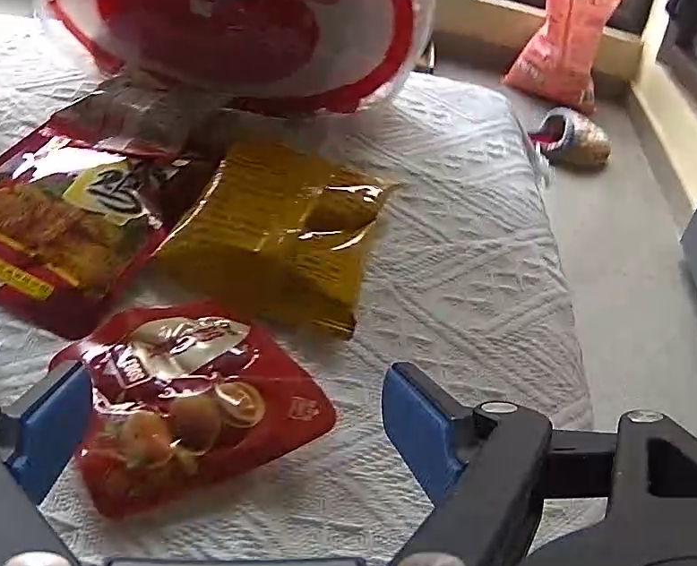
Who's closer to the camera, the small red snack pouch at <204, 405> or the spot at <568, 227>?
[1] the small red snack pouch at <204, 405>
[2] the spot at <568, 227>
1
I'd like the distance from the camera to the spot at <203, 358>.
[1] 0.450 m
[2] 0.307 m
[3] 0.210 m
3
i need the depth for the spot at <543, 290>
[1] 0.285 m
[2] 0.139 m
1
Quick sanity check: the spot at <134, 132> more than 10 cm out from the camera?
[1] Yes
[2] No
1
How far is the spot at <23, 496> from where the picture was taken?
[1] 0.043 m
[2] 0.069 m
2
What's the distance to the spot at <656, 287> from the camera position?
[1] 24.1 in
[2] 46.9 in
2
